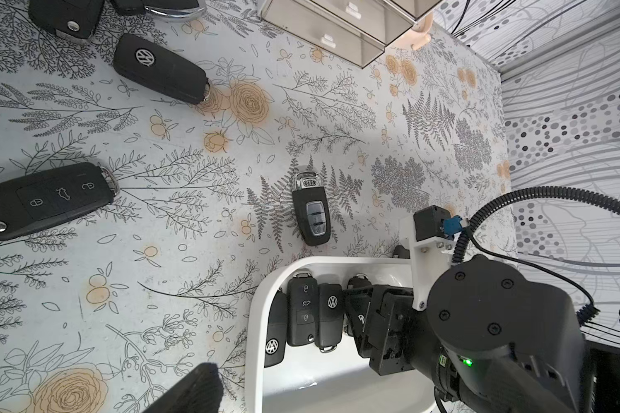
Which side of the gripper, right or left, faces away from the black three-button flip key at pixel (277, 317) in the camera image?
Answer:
right
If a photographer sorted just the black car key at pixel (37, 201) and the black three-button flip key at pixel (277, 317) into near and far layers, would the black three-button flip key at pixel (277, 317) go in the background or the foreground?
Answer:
the background
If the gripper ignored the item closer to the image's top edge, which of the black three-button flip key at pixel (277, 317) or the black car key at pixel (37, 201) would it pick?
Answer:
the black three-button flip key
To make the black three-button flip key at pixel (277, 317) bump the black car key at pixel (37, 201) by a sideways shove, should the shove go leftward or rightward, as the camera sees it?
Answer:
leftward
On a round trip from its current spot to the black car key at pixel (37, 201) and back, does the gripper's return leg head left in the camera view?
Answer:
no
